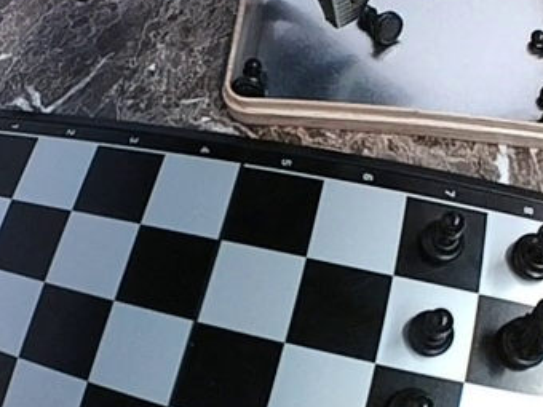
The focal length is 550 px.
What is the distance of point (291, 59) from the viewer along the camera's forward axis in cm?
25.3

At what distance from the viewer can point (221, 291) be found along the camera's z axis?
0.629ft

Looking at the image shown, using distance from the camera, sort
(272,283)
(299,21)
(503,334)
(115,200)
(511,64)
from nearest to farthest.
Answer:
(503,334)
(272,283)
(115,200)
(511,64)
(299,21)

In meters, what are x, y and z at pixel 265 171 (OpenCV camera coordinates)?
(-0.002, -0.012, 0.211)

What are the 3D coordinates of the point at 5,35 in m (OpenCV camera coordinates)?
(-0.154, -0.103, 0.289)

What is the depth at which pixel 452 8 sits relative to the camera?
259 millimetres

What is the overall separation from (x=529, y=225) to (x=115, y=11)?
0.23m

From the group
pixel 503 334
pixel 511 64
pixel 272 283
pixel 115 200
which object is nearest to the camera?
pixel 503 334

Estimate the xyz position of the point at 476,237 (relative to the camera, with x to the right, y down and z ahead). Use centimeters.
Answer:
(7.5, 1.1, 19.1)

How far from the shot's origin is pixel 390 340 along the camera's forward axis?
0.18 metres

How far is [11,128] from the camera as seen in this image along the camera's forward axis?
23.6 cm

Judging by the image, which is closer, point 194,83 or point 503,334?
point 503,334

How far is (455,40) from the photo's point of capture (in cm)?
25.0

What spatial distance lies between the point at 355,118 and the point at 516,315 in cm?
10.3

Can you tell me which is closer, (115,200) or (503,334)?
(503,334)

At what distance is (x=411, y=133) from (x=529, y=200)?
0.195 ft

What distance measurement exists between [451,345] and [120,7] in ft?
0.79

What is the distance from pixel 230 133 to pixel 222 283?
64 millimetres

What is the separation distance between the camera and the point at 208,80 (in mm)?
254

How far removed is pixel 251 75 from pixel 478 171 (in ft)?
0.35

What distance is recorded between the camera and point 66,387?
0.593 feet

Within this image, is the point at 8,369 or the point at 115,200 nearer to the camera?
the point at 8,369

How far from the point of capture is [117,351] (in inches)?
7.28
